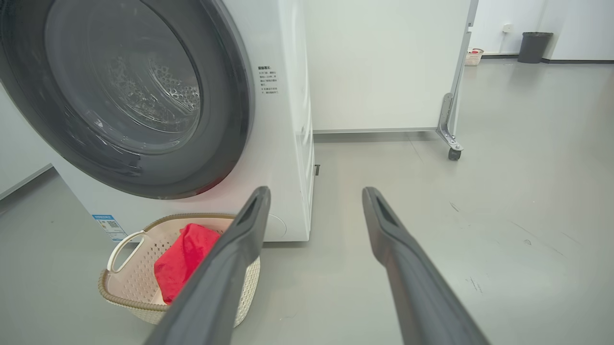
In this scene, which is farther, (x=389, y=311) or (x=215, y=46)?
(x=389, y=311)

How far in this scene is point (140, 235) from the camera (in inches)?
21.85

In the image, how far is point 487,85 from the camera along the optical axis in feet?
6.101

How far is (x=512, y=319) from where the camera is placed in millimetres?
474

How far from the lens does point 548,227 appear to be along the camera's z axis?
658mm

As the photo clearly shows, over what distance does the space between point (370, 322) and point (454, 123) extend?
39.58 inches

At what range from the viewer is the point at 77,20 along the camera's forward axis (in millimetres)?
403

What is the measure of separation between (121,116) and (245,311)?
51.8cm

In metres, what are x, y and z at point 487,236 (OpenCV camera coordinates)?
(0.523, 0.134, 0.657)

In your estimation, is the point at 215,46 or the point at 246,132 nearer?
the point at 215,46

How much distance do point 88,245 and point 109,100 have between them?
1.735 feet

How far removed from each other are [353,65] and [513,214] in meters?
0.801

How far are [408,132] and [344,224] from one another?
2.531 ft

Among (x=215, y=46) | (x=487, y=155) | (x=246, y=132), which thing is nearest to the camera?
(x=215, y=46)

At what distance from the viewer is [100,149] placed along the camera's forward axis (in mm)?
502

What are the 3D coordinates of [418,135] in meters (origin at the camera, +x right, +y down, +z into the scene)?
(0.581, -0.281, 1.198)

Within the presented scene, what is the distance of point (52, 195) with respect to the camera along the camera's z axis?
100.7 centimetres

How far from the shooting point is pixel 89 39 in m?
0.428

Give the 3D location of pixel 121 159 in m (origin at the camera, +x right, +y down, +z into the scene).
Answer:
(-0.408, -0.068, 0.510)

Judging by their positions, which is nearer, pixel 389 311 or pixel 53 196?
pixel 389 311

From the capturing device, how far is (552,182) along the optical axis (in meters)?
0.815

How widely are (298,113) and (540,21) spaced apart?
13.373 ft

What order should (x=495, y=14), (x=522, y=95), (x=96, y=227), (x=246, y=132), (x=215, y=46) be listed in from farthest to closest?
(x=495, y=14) > (x=522, y=95) > (x=96, y=227) > (x=246, y=132) > (x=215, y=46)
